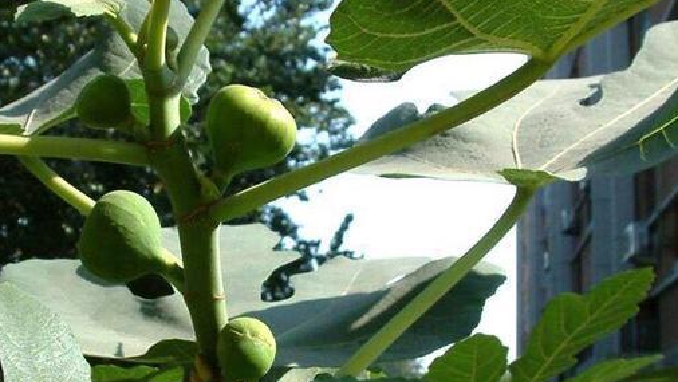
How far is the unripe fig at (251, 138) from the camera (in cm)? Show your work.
Edges: (231, 85), (231, 178)
Real size ≈ 4.8 cm
Size in the image = 178 - 85 = 93 px
Focal length ≈ 1140 px
Depth = focal length × real size / size in the image = 1140 × 4.8 / 93 = 58.8 cm
